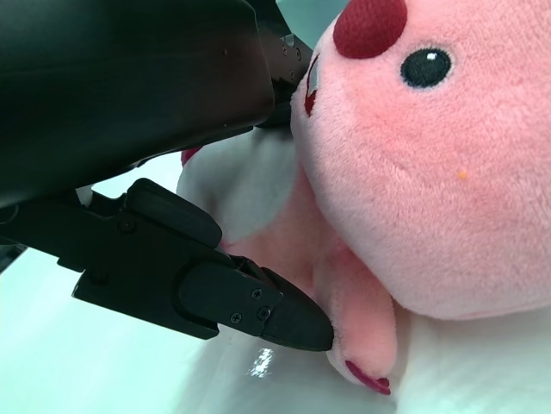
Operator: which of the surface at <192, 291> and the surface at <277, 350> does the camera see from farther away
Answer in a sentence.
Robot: The surface at <277, 350> is deeper.
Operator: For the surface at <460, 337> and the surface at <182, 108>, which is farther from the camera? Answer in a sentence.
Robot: The surface at <460, 337> is further away.
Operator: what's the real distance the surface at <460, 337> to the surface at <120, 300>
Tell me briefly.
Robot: About 10.4 cm.
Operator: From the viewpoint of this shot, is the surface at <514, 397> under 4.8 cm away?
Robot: No
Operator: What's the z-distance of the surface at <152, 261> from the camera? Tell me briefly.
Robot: Looks like 8.3 cm.
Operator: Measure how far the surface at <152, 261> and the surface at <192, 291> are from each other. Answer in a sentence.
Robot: I get 1.3 cm.
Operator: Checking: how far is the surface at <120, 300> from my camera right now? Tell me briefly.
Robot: 8.3 cm or so.
